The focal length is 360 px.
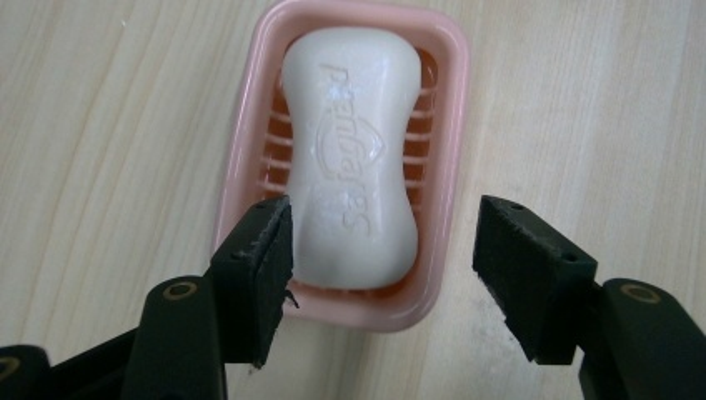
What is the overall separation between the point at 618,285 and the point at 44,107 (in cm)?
23.4

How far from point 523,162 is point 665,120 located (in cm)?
6.7

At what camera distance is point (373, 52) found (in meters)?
0.121

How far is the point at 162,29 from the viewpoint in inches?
6.86

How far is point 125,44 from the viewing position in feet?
0.572

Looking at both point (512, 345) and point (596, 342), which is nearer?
point (596, 342)

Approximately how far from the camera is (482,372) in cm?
15.5

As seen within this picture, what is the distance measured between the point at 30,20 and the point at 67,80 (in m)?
0.037

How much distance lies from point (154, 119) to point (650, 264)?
234 millimetres

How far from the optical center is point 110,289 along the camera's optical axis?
6.44 inches

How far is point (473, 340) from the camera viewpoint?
156 millimetres

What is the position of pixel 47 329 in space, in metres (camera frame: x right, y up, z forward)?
(-0.139, -0.059, 0.163)

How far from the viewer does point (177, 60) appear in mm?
173

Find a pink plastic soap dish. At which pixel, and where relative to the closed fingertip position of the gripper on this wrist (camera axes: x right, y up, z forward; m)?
(450, 100), offset (0.027, 0.044, 0.021)

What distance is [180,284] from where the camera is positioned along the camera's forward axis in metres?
0.068

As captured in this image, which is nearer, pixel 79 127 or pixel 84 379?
pixel 84 379

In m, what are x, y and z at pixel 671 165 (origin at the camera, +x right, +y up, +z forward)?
(0.142, 0.015, 0.160)

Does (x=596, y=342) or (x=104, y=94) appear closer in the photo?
(x=596, y=342)
